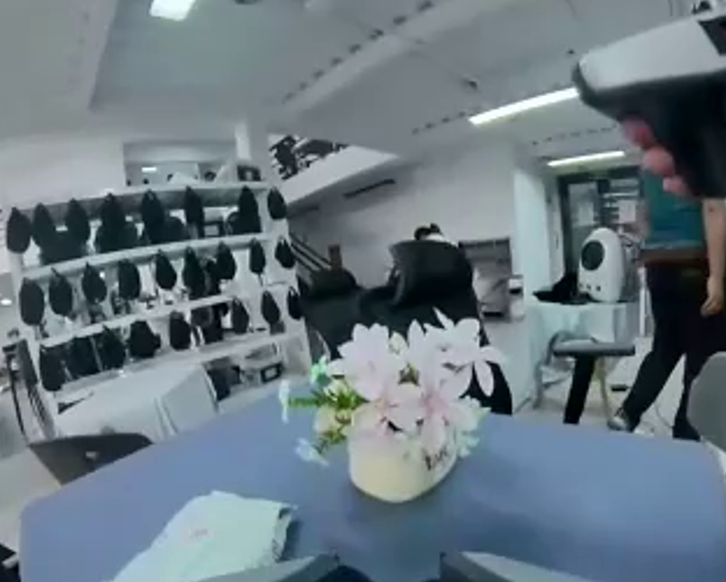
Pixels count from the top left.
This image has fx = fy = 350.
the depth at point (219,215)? 110.4 in
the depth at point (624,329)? 65.6 in
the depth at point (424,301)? 36.8 in
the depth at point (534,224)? 226.6 in
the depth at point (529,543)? 9.1 in
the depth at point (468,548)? 9.5 in
